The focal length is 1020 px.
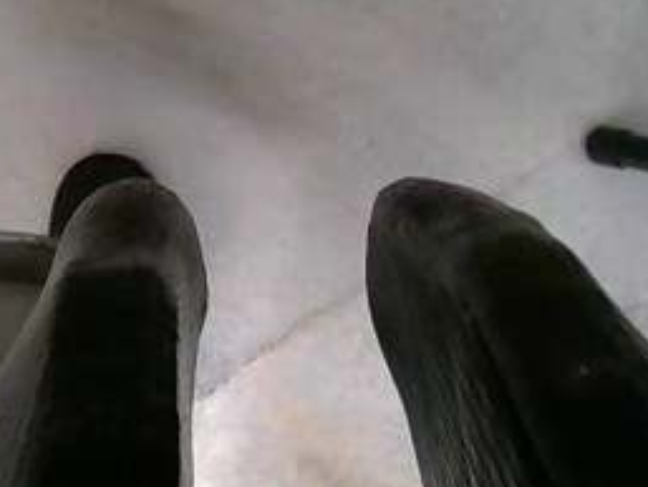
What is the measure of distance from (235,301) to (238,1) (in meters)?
0.19

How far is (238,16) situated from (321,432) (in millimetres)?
270

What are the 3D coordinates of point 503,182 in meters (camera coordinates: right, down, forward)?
(0.111, -0.040, 0.665)

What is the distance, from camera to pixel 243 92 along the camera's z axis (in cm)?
63.7

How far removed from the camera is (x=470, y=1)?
650 mm

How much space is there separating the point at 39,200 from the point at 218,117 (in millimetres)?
125

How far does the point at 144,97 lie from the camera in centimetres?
62.8

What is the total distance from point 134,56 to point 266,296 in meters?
0.17

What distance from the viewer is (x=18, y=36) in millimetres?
613

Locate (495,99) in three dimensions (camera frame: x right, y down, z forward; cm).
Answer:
(10.7, -9.2, 65.9)

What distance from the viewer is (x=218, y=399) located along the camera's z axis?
65.9 cm

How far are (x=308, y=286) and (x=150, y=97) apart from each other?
0.16m

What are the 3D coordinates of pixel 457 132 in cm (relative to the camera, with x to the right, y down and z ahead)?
(8.3, -7.1, 65.9)

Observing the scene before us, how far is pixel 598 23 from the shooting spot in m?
0.66

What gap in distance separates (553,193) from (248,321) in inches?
8.28

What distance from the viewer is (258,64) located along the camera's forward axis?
63.6 centimetres

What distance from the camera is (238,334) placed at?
655 millimetres

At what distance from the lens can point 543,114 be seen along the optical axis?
665 millimetres
